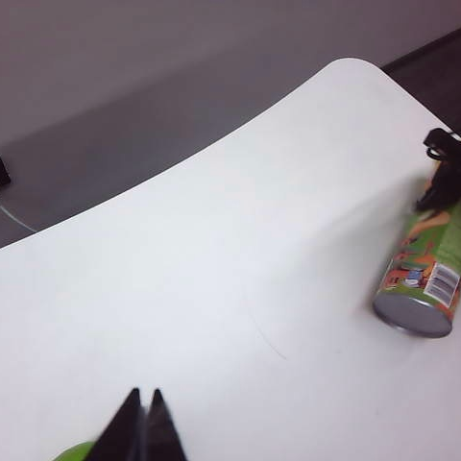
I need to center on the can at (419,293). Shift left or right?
right
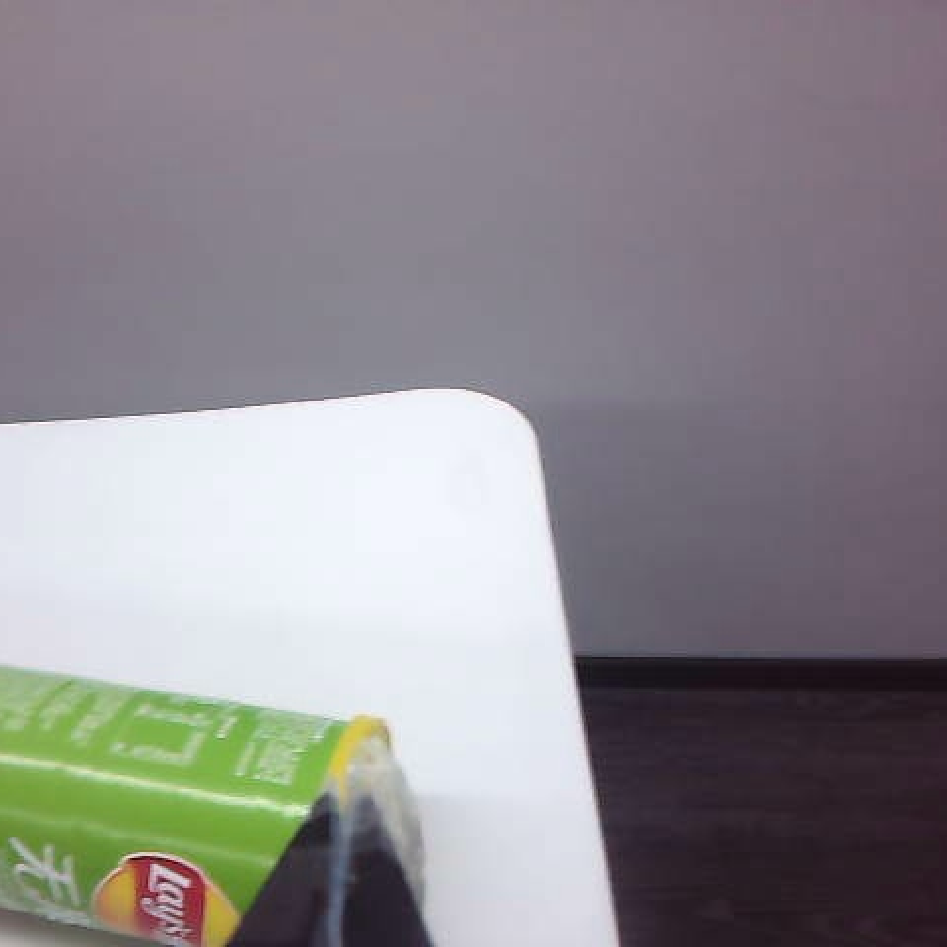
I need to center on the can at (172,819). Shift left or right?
left
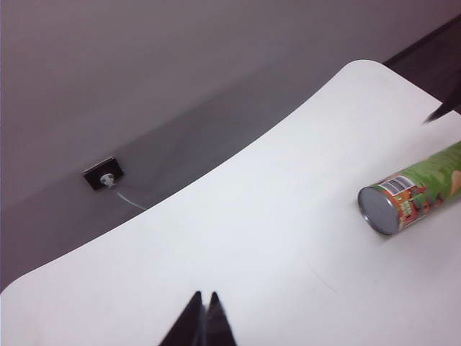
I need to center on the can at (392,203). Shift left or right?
right
